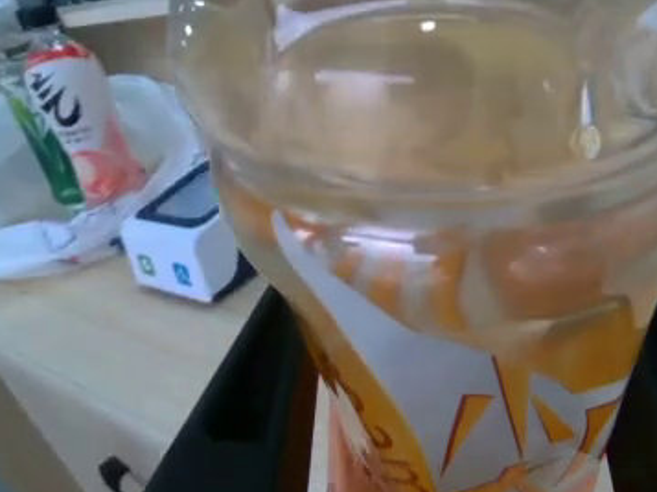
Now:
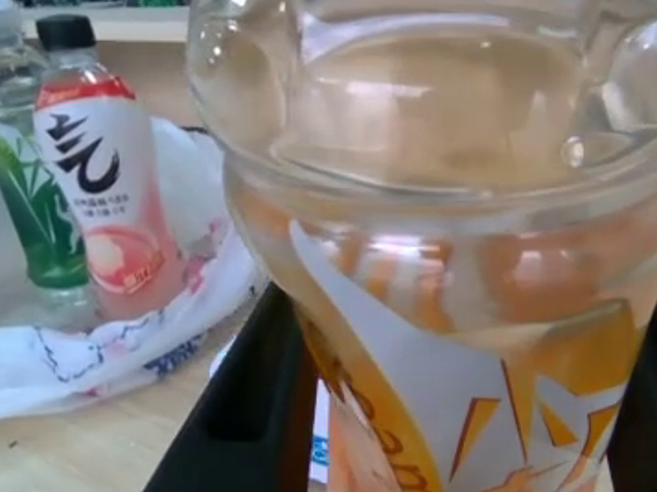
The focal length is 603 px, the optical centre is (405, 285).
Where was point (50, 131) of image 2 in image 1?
[32, 85]
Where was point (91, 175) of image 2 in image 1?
[62, 114]
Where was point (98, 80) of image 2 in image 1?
[61, 46]
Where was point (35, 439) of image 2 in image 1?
[38, 289]
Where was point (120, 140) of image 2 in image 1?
[80, 88]
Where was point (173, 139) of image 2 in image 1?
[147, 89]
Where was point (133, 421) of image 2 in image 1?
[96, 276]
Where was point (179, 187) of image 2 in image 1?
[151, 124]
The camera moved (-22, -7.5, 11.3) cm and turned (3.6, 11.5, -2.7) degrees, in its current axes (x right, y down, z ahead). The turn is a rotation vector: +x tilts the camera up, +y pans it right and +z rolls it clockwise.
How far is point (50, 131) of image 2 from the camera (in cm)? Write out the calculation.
In image 1: (32, 85)
Lens distortion: small
With the camera's turn undone = (32, 85) rotated by (-3.6, -11.5, 2.7) degrees = (-139, 75)
Shift in x = -139 − 50 = -189 px
Pixels from centre = -139 − 405 = -544 px
Depth = (focal length × move right − pixels from centre × move ahead) ÷ shift = (603 × (-22) − (-544) × 11.3) ÷ (-189) = (-13266 − (-6147.2)) ÷ (-189) = -7118.8 ÷ (-189) = 37.7 cm
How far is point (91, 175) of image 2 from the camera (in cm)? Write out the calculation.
In image 1: (62, 114)
Lens distortion: small
With the camera's turn undone = (62, 114) rotated by (-3.6, -11.5, 2.7) degrees = (-104, 111)
Shift in x = -104 − 91 = -195 px
Pixels from centre = -104 − 405 = -509 px
Depth = (focal length × move right − pixels from centre × move ahead) ÷ shift = (603 × (-22) − (-509) × 11.3) ÷ (-195) = (-13266 − (-5751.7)) ÷ (-195) = -7514.3 ÷ (-195) = 38.5 cm
